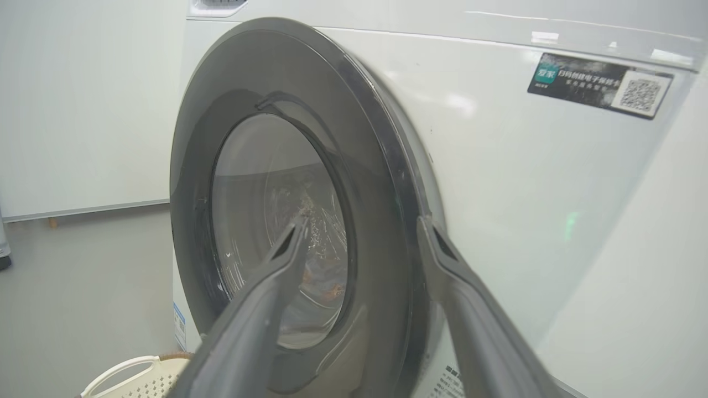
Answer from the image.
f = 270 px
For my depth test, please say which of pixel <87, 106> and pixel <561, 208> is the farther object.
pixel <87, 106>

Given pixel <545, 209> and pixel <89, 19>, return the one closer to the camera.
pixel <545, 209>

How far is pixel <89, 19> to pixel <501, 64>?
~105.2 centimeters

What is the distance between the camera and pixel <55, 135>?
~71.7 centimeters

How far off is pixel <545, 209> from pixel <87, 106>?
~110.0 centimeters

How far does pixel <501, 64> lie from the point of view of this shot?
~17.2 centimeters

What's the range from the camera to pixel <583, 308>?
~17.3 centimeters

